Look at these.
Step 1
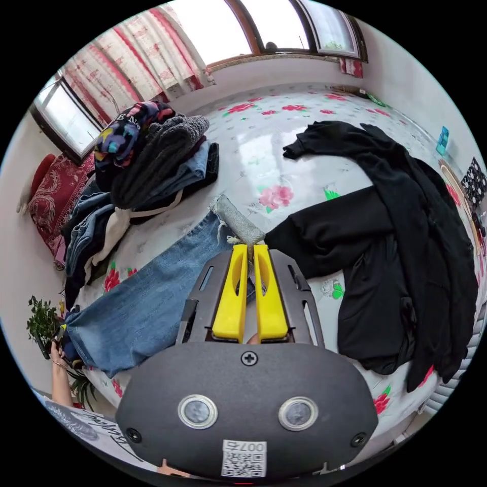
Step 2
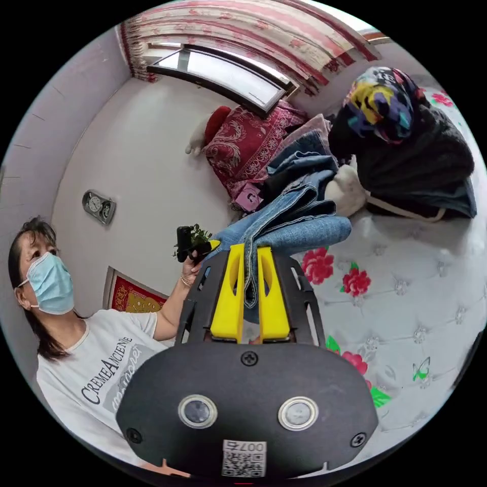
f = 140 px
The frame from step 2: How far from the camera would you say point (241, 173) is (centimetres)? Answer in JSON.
{"estimate_cm": 134.9}
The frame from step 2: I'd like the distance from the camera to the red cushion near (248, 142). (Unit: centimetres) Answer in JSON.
{"estimate_cm": 116.1}
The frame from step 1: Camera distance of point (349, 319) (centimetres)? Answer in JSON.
{"estimate_cm": 21.6}
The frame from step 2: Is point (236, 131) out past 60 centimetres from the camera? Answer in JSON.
{"estimate": true}
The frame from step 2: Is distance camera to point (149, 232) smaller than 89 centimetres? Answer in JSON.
{"estimate": false}
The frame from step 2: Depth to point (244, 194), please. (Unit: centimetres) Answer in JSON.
{"estimate_cm": 129.5}
